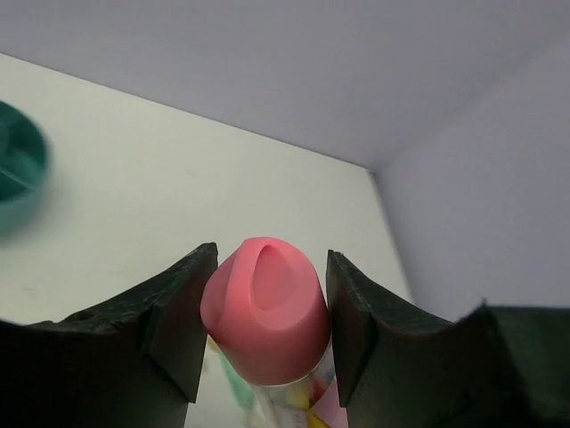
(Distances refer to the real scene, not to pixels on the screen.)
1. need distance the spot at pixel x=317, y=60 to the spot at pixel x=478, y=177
45.4 centimetres or so.
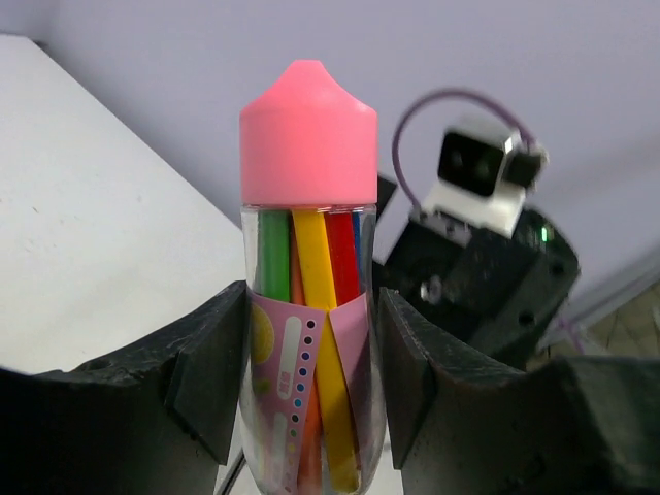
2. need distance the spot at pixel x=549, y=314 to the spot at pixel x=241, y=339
15.9 centimetres or so.
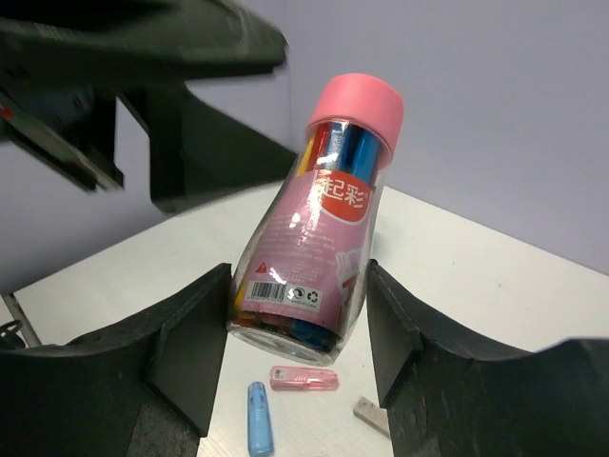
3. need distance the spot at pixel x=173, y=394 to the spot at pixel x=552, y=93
67.2 centimetres or so.
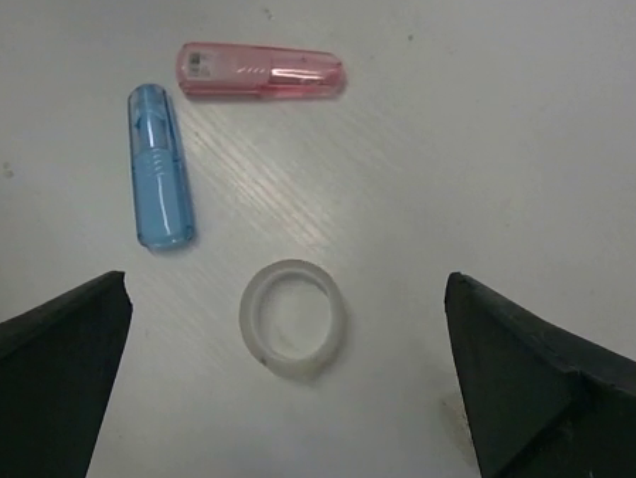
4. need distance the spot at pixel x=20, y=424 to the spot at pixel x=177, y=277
18.3 centimetres or so.
